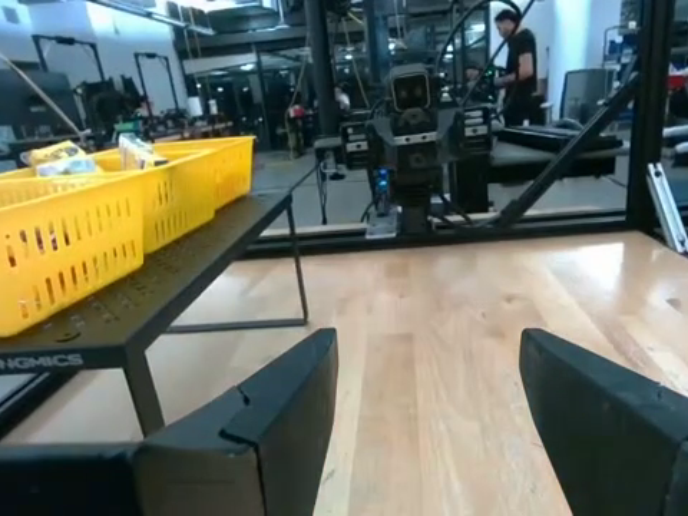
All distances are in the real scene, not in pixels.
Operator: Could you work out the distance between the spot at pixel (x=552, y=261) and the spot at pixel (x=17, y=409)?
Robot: Close to 62.4 cm.
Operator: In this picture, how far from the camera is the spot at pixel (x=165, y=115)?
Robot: Somewhere near 482.2 cm.
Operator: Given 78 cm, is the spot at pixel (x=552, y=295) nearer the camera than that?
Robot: Yes
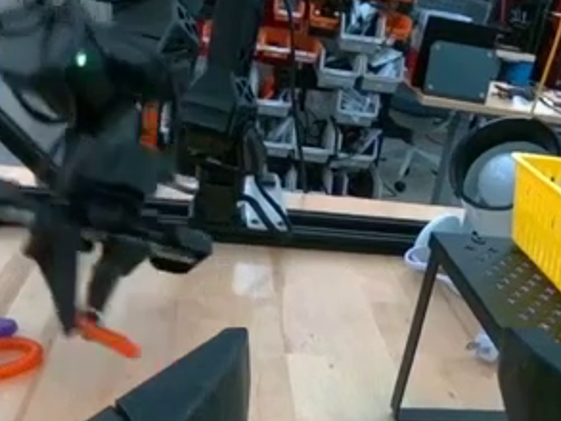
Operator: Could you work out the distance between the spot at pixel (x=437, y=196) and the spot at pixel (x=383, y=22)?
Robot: Close to 100.7 cm.
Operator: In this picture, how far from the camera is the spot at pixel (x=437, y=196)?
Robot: Somewhere near 292.7 cm.
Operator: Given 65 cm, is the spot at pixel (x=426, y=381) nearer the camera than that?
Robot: Yes
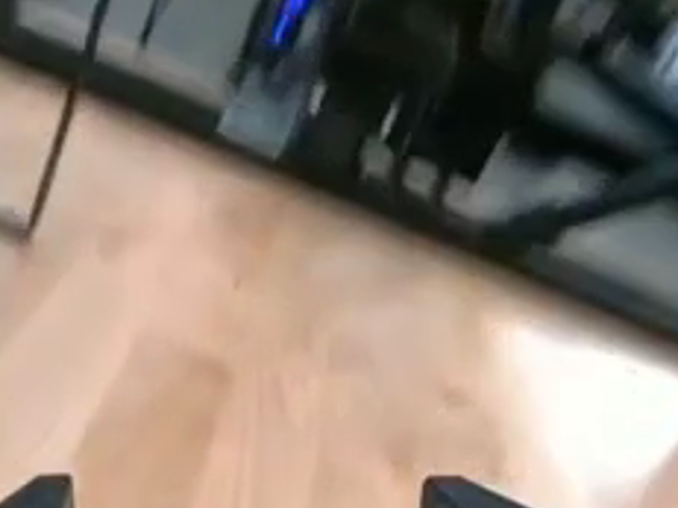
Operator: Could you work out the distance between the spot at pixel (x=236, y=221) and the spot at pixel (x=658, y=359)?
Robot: Close to 31.7 cm.
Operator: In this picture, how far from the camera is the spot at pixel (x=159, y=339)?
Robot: Somewhere near 44.3 cm.
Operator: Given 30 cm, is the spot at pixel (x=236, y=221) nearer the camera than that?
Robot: No
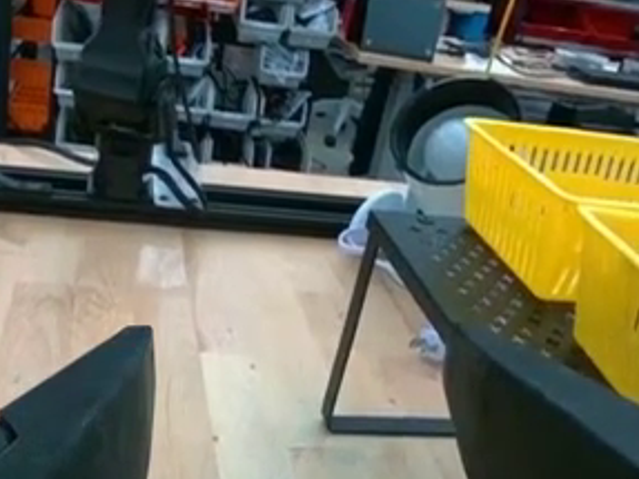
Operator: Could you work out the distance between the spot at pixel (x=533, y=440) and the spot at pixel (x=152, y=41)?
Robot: Close to 60.0 cm.
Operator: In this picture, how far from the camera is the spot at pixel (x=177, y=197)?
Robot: Somewhere near 70.7 cm.
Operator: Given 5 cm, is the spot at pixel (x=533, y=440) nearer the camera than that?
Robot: No
